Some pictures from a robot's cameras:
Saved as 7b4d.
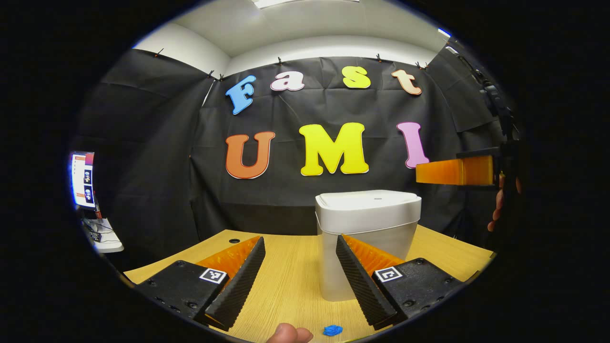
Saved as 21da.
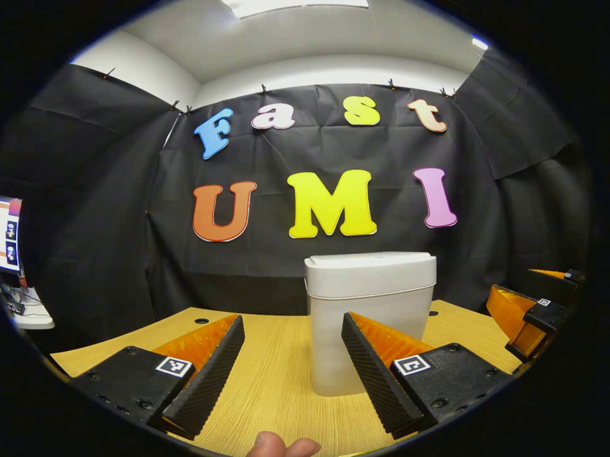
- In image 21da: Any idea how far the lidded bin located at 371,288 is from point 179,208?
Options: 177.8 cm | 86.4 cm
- 86.4 cm
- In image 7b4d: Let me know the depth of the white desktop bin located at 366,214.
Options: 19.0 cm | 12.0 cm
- 19.0 cm
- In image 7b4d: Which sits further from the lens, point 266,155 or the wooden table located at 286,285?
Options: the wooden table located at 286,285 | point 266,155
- point 266,155
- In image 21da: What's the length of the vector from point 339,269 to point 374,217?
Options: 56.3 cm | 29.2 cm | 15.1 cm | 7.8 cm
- 56.3 cm
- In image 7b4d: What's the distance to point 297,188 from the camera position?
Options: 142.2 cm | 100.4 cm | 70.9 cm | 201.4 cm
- 70.9 cm
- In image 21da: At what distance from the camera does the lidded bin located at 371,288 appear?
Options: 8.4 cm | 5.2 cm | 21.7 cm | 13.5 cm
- 21.7 cm
